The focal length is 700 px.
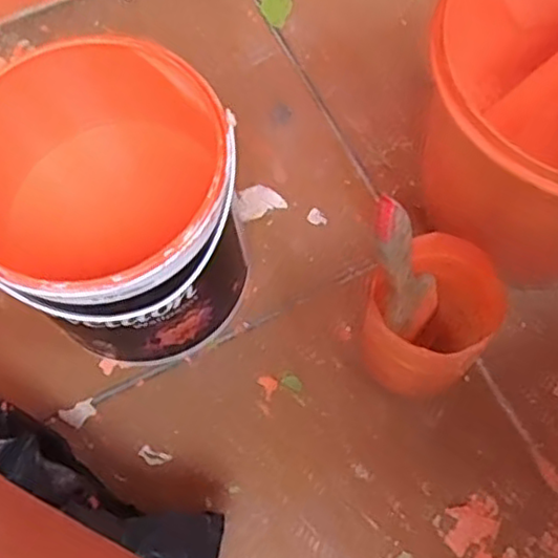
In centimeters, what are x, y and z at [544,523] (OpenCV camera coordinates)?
(19.9, 18.4, 51.7)

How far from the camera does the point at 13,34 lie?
713mm

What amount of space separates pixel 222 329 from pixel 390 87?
0.926 ft

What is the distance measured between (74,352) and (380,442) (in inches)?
10.12

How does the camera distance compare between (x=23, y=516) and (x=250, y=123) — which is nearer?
(x=23, y=516)

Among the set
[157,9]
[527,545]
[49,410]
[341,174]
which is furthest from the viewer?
[157,9]

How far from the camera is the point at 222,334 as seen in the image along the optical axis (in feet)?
1.901

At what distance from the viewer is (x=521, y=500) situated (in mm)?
522

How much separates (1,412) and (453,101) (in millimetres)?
387

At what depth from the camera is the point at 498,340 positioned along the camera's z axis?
1.864 feet

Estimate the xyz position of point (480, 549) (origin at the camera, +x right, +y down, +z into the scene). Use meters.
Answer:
(0.149, 0.200, 0.510)

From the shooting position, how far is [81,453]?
54.8 centimetres

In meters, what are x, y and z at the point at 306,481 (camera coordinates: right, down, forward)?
(0.021, 0.156, 0.532)

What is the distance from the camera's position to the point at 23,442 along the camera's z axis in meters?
0.499

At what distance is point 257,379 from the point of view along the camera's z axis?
56.3 centimetres

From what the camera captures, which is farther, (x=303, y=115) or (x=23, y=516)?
(x=303, y=115)

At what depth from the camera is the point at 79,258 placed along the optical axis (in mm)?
504

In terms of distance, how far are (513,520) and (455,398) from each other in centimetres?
10.0

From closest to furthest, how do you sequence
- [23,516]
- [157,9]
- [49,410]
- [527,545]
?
[23,516] → [527,545] → [49,410] → [157,9]

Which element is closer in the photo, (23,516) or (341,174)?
(23,516)

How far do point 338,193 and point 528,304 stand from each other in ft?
0.619

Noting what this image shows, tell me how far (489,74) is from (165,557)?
459mm

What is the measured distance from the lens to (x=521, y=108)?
1.879 ft
